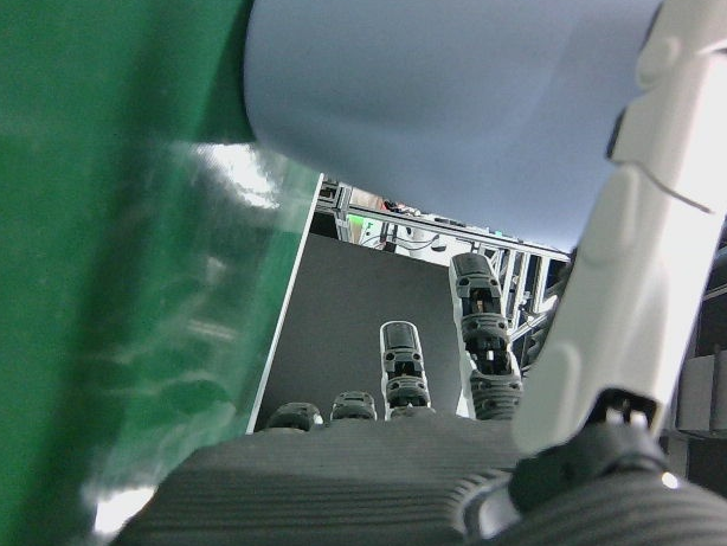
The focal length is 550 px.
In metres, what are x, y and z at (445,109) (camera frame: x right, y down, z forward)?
(0.016, -0.032, 0.108)

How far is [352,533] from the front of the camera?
77mm

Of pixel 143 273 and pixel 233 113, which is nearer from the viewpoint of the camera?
pixel 143 273

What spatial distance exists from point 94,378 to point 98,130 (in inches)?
1.73

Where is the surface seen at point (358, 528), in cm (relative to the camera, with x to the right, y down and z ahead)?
(-0.1, 3.7, 7.8)

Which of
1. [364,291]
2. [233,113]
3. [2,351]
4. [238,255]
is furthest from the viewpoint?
[364,291]

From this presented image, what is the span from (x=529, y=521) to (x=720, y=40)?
6.5 centimetres

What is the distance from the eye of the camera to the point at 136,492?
0.129 m

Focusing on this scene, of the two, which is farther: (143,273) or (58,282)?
(143,273)

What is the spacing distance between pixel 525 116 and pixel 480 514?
0.071 meters

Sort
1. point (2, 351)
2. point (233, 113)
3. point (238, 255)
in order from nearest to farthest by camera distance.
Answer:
1. point (2, 351)
2. point (233, 113)
3. point (238, 255)

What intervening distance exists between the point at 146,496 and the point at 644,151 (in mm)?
131

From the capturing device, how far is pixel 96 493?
0.109 meters

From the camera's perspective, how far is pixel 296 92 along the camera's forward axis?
11.9 centimetres

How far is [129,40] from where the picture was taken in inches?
3.14

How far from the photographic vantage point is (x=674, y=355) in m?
0.067

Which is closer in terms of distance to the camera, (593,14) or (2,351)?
(2,351)

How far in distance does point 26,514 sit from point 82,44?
0.073 metres

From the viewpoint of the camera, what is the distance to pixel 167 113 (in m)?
0.095

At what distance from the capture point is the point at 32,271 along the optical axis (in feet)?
0.240

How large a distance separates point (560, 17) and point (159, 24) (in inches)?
2.69

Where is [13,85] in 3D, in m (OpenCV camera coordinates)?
(-0.039, -0.021, 0.062)

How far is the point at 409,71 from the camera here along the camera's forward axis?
10.7cm
